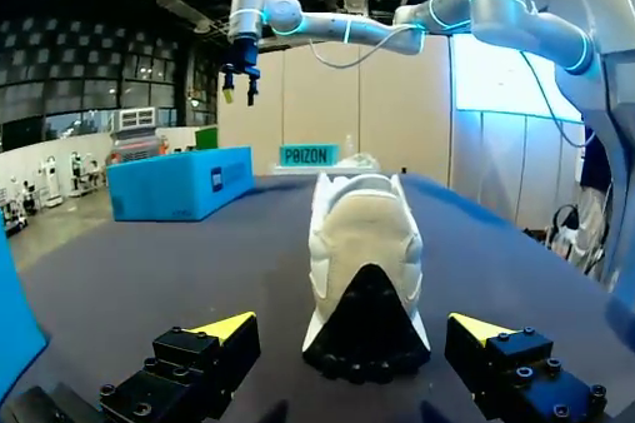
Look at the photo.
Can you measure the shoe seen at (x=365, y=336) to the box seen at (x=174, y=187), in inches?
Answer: approx. 20.1 inches
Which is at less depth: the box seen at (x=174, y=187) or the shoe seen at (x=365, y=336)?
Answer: the shoe
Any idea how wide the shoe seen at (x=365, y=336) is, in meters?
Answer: approx. 0.071 meters
